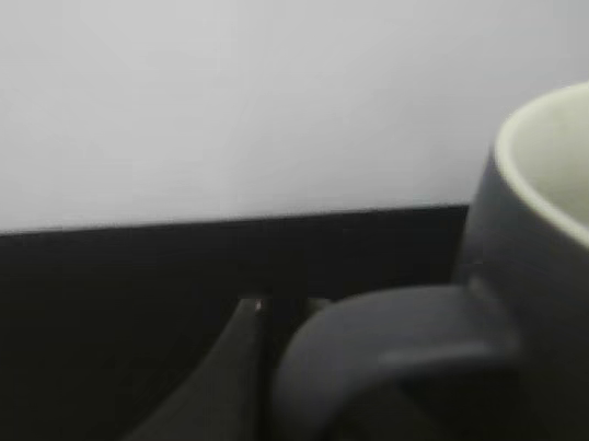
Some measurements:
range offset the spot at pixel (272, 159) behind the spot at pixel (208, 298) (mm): 38
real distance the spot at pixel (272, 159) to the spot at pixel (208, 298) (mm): 75
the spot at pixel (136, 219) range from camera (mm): 278
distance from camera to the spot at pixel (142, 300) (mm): 220
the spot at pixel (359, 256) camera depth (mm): 232
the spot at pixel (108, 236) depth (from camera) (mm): 270
